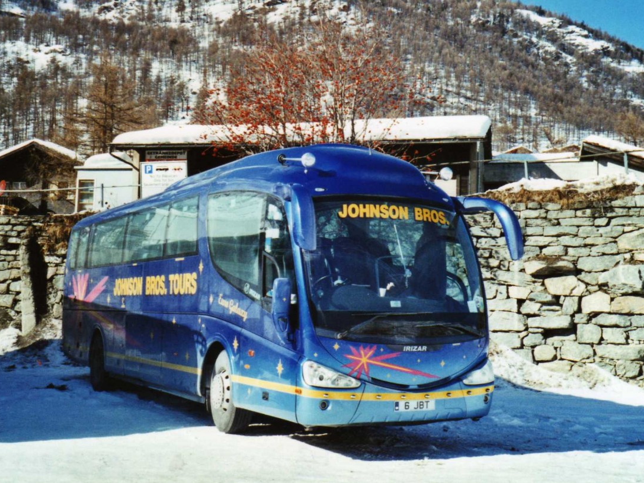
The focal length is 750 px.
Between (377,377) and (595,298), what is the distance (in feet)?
25.7

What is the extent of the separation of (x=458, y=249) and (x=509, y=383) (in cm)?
620

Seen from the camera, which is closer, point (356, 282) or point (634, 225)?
point (356, 282)

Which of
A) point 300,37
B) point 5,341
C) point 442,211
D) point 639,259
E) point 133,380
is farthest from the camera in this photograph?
point 300,37

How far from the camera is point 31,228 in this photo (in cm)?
1858

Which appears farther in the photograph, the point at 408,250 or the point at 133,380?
the point at 133,380

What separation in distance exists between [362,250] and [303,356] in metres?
1.15

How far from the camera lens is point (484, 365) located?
24.4 feet

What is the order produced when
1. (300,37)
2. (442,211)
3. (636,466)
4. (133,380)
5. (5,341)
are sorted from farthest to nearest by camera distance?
(300,37), (5,341), (133,380), (442,211), (636,466)

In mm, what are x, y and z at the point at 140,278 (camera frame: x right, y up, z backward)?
(-2658, -537, -10976)

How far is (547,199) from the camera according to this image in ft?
45.7

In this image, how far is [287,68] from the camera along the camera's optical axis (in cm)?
1924

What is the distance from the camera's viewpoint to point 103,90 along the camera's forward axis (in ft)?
147

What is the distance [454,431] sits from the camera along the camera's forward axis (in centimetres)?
862

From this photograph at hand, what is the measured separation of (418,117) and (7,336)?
47.5 feet

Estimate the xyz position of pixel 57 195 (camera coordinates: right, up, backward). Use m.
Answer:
(-13.04, 2.25, -36.95)

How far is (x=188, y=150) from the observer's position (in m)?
25.2

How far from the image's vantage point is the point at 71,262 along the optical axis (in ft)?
48.2

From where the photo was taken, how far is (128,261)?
11.5m

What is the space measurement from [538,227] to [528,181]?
1101 mm

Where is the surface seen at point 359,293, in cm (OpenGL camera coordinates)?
(34, -48, -696)

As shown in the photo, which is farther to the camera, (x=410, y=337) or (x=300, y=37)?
(x=300, y=37)

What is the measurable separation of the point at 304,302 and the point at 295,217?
80 cm
